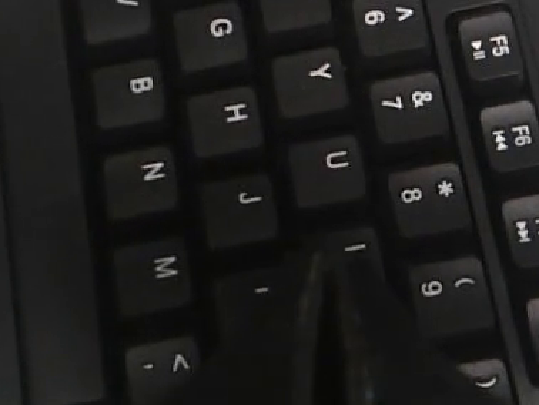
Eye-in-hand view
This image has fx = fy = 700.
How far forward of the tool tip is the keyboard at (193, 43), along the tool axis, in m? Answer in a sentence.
The forward distance from the fingertips along the gripper's axis to the keyboard is 0.047 m.
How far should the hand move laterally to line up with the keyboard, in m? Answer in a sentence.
To be in line with the keyboard, the fingertips should slide 0.028 m left.
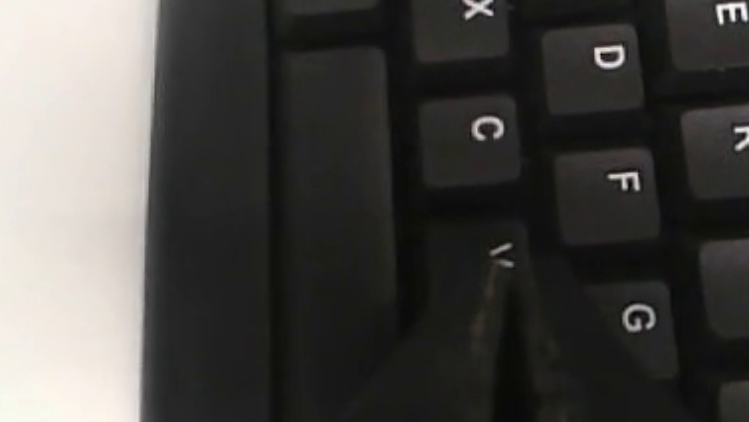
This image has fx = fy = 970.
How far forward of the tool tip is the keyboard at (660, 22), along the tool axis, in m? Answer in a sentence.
The forward distance from the fingertips along the gripper's axis to the keyboard at (660, 22) is 0.042 m.
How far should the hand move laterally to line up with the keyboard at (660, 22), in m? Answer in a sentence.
To be in line with the keyboard at (660, 22), the fingertips should slide 0.023 m right.
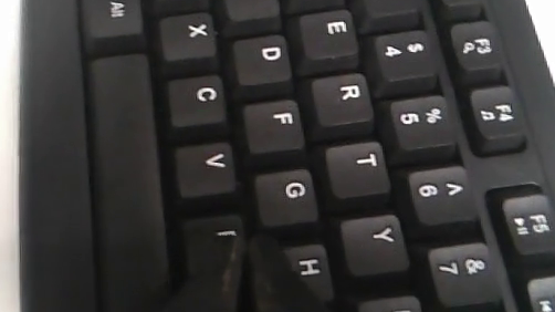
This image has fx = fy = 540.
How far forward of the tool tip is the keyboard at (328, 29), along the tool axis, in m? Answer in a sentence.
The forward distance from the fingertips along the gripper's axis to the keyboard at (328, 29) is 0.051 m.
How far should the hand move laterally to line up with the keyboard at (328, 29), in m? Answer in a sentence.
To be in line with the keyboard at (328, 29), the fingertips should slide 0.024 m right.
